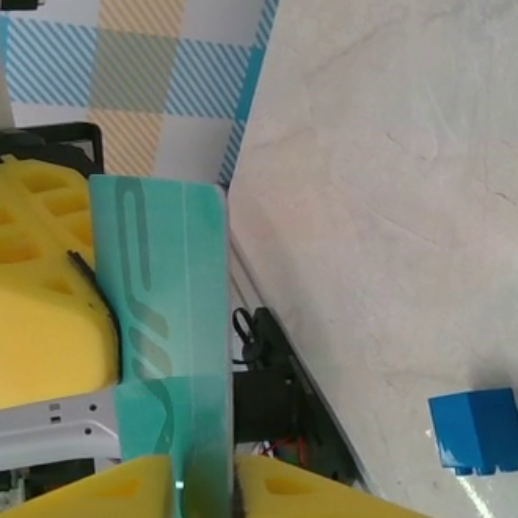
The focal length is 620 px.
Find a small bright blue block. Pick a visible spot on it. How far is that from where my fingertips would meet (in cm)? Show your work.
Where the fingertips would meet: at (200, 485), depth ≈ 9.3 cm
Small bright blue block: at (477, 427), depth ≈ 31.9 cm
Forward = object depth − fingertip depth = 31.9 − 9.3 = 22.6 cm
Right of the fingertips ≈ 14.8 cm
Down from the fingertips ≈ 5.6 cm
Total distance = √(forward² + right² + down²) = √(22.6² + 14.8² + 5.6²) = 27.6 cm
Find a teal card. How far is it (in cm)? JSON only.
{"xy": [160, 231], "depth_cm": 8.8}
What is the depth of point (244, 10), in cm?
65.8
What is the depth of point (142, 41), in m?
0.648
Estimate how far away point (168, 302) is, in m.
0.089
